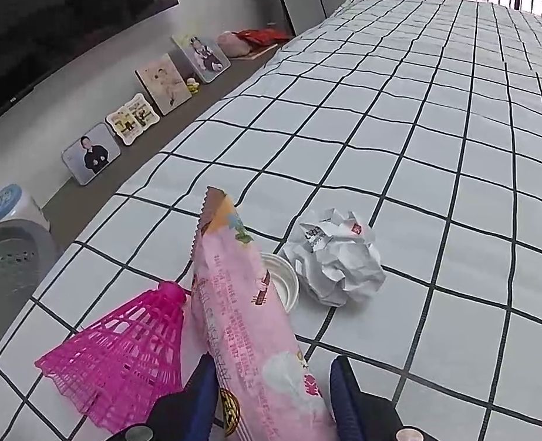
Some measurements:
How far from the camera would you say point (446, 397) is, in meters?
0.113 m.

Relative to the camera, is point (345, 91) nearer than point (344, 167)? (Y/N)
N.

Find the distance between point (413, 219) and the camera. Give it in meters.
0.181 m.

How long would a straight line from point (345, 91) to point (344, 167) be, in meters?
0.114 m.

